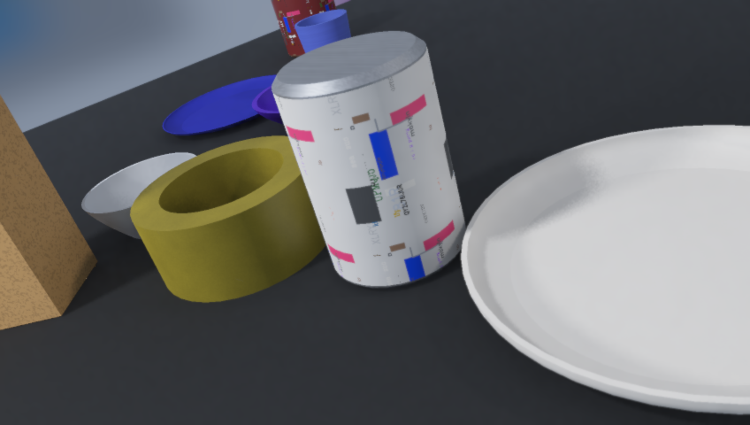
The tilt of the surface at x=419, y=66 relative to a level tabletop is 90°.
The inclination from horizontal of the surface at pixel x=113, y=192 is 63°.
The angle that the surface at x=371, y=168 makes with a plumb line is 0°.
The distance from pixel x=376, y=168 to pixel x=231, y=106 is 0.416m.
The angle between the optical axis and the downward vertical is 61°.
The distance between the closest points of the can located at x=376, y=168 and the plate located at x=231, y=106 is 0.255m.
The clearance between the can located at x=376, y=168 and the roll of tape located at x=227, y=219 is 0.012m.
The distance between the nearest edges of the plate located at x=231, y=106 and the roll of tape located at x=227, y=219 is 0.163m.
